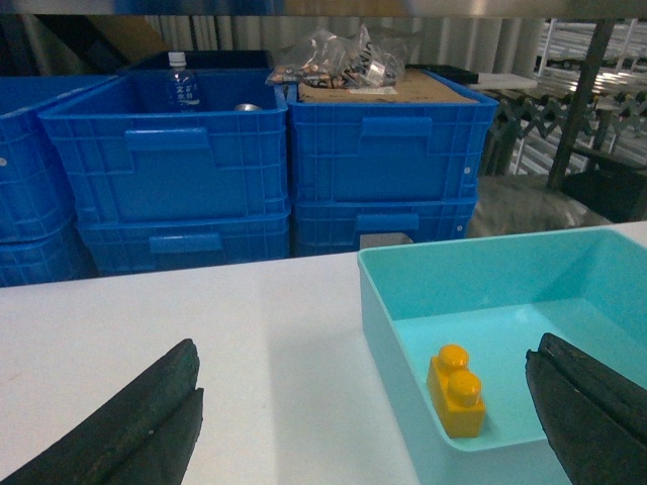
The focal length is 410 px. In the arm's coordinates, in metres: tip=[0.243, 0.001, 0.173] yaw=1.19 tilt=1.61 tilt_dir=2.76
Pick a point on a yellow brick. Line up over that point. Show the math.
Yellow brick: pixel (457, 392)
Spot straight below the gripper: below the picture
Offset right in the picture ~ 0.093 m
Offset up in the picture ~ 0.158 m
Picture right, in the arm's axes = (cos(yaw), sin(yaw)) = (cos(1.19), sin(1.19)) = (0.372, 0.928)
Picture up, in the arm's axes = (-sin(yaw), cos(yaw)) = (-0.928, 0.372)
Move = offset right * picture right + offset up * picture up = 0.093 * (0.372, 0.928) + 0.158 * (-0.928, 0.372) = (-0.112, 0.145) m
Target = tip + move = (0.243, 0.001) + (-0.112, 0.145) = (0.131, 0.146) m
Length of the move = sqrt((-0.112)**2 + 0.145**2) = 0.183 m
Lined up to begin with (within 0.02 m)? 0.183 >= 0.02, so no
